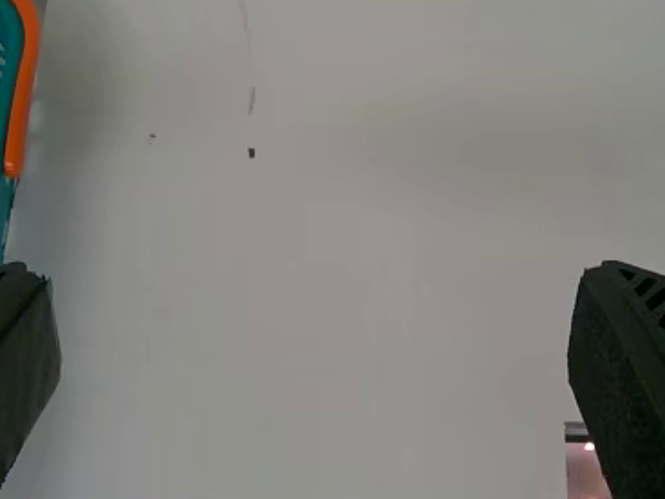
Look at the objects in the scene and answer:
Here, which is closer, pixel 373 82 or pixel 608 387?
pixel 608 387

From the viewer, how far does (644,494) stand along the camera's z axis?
86 millimetres

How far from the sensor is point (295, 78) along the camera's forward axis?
0.438 meters

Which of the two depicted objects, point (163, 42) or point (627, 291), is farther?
point (163, 42)

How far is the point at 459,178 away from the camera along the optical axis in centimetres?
43.6

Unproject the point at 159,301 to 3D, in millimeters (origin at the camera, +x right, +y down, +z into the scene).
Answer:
(-94, 28, 390)

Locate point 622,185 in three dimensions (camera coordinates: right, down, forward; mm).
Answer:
(190, -42, 452)

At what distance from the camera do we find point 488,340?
41.1cm

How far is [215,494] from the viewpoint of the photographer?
1.205ft

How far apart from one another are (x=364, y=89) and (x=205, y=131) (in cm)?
10.3

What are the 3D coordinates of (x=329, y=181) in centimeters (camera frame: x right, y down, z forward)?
(-0.1, -4.1, 42.3)

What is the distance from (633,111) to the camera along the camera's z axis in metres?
0.468

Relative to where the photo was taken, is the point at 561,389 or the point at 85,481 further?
the point at 561,389

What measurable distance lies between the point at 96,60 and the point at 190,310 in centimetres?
16.2

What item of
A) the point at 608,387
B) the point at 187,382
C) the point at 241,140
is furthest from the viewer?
the point at 241,140

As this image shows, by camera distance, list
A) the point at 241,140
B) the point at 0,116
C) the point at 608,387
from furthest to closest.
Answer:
the point at 241,140 > the point at 0,116 > the point at 608,387

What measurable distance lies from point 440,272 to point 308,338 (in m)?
0.088

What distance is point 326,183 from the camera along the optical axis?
0.422 m

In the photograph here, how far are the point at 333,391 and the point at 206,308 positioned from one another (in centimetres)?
8.3

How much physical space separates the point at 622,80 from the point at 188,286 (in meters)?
0.322

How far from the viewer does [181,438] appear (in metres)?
0.372

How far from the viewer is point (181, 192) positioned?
16.06 inches

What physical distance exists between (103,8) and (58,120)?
7.9 centimetres
